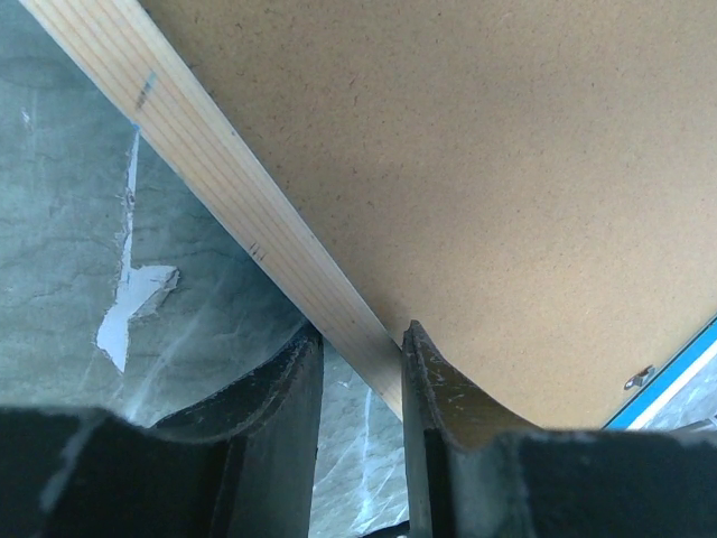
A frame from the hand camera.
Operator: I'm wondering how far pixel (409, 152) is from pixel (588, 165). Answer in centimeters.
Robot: 7.7 centimeters
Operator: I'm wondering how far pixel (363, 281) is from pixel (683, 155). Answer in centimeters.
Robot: 14.8 centimeters
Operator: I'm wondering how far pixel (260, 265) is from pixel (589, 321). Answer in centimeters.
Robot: 16.8 centimeters
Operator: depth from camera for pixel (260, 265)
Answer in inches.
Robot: 4.9 inches
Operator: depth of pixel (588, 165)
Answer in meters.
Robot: 0.170 meters
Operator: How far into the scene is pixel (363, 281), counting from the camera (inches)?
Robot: 6.0 inches
